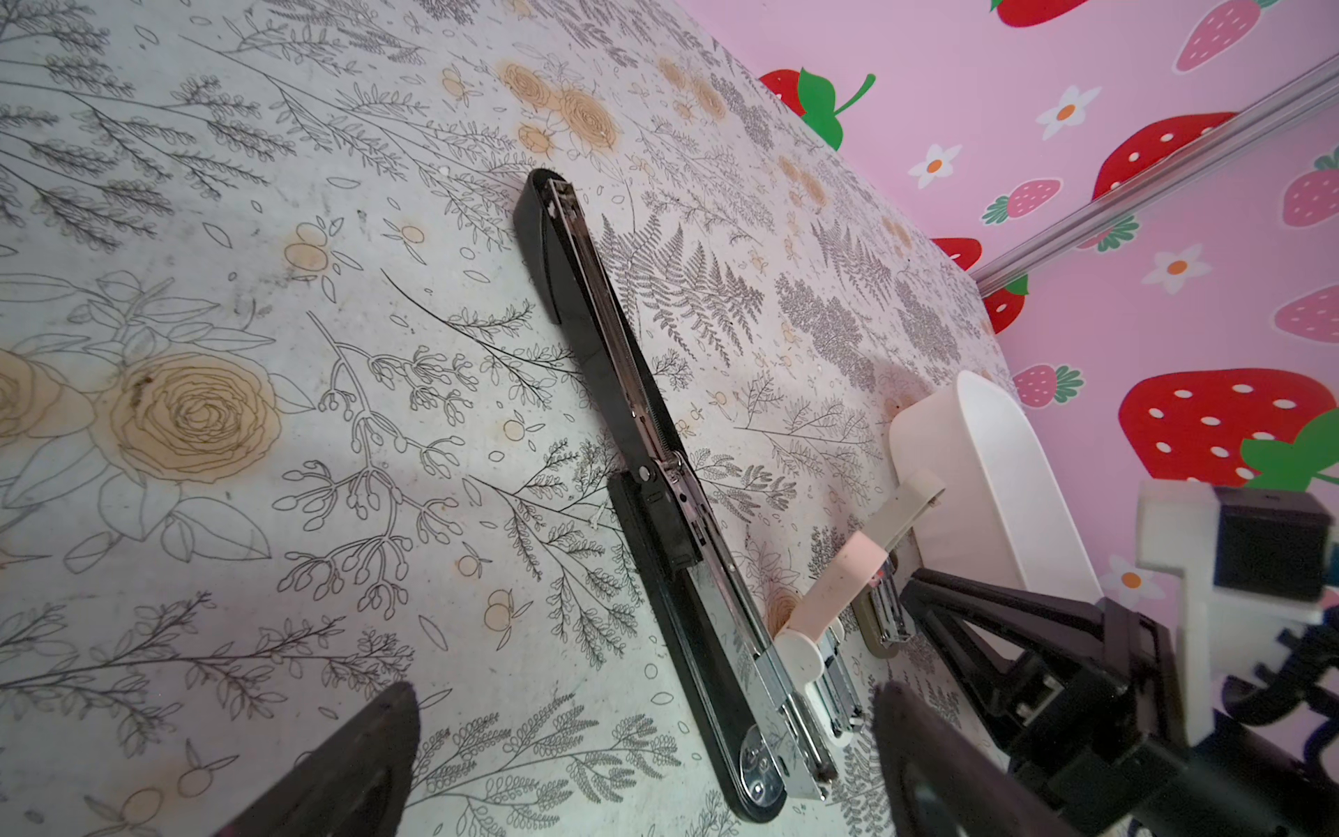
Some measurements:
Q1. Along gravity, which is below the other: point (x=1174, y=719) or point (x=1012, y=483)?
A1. Point (x=1012, y=483)

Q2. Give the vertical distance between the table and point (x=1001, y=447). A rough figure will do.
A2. 0.04 m

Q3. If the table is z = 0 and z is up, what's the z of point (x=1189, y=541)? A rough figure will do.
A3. 0.15 m

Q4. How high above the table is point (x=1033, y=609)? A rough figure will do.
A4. 0.09 m

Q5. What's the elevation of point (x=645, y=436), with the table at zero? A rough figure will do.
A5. 0.03 m

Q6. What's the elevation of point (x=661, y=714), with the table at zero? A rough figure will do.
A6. 0.00 m

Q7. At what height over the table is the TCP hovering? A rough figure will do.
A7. 0.09 m

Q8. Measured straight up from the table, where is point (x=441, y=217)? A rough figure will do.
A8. 0.00 m

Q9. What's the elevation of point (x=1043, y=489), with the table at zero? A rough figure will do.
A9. 0.06 m

